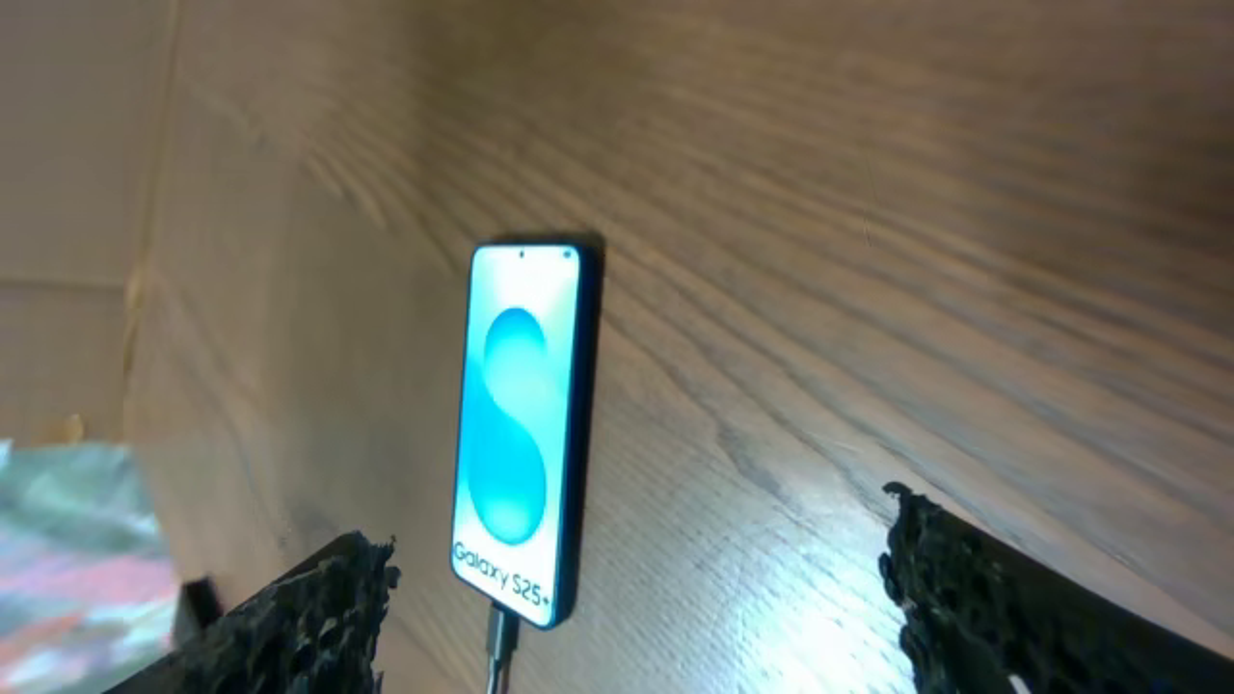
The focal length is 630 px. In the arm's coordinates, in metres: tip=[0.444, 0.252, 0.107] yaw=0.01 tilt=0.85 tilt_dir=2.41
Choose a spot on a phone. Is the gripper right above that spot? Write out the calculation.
Phone: pixel (536, 276)
Going straight down, the gripper lands at: (860, 498)
Error right in the image ≈ -0.125 m
Error up in the image ≈ 0.079 m
Image right, in the arm's axes = (cos(yaw), sin(yaw)) = (cos(0.01), sin(0.01)) = (1.000, 0.010)
Image up, in the arm's axes = (-sin(yaw), cos(yaw)) = (-0.010, 1.000)
Move = error right · image right + error up · image up = -0.125 · (1.000, 0.010) + 0.079 · (-0.010, 1.000) = (-0.126, 0.078) m
Target = tip + move = (0.444, 0.252) + (-0.126, 0.078) = (0.318, 0.330) m
Distance to move = √((-0.126)² + 0.078²) = 0.148 m
Lined up (within 0.02 m)? 0.148 ≥ 0.02, so no
